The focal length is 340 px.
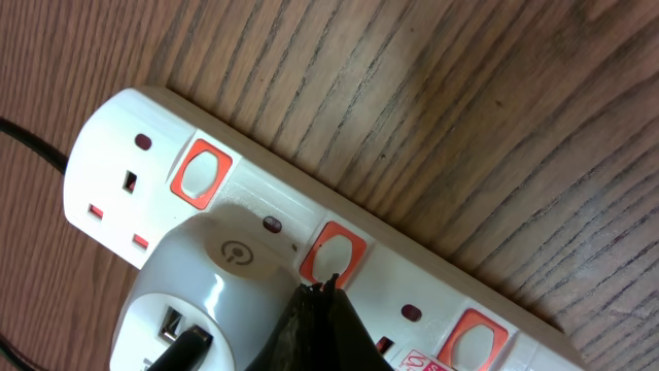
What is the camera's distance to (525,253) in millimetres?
119

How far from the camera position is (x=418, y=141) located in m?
0.117

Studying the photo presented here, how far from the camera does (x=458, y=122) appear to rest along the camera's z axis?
11.2 cm

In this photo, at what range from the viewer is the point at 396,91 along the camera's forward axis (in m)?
0.114

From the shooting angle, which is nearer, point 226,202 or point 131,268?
point 226,202

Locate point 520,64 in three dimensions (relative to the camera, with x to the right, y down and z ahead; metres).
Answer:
(0.060, -0.037, 0.103)

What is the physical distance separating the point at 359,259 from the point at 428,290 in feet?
0.080

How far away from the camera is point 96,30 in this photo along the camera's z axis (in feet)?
0.445

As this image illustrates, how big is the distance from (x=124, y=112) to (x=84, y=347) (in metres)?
0.168

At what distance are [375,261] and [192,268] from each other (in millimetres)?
57

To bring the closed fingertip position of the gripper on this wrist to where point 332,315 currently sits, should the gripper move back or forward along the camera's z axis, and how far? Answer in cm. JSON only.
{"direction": "back", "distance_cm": 2.0}

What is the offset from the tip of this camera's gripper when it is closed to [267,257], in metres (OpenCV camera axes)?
(-0.017, -0.014, 0.003)

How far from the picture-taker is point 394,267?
0.360ft

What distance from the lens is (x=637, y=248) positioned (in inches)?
4.31

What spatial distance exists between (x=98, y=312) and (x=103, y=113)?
130 millimetres

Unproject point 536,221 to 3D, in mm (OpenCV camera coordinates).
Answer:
(73, 13, 115)

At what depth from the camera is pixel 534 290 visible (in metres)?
0.122

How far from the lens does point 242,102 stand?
0.129 m

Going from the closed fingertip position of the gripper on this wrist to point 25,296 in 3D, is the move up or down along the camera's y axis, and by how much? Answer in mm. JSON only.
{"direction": "down", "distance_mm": 33}

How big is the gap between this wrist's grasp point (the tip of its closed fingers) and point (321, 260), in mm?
20

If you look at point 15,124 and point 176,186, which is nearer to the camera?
point 176,186

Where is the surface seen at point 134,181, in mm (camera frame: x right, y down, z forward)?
(-72, -1, 125)

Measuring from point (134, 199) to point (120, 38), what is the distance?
0.218 feet

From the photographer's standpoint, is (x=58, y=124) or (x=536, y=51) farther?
(x=58, y=124)

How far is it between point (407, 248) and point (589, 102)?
0.237 feet
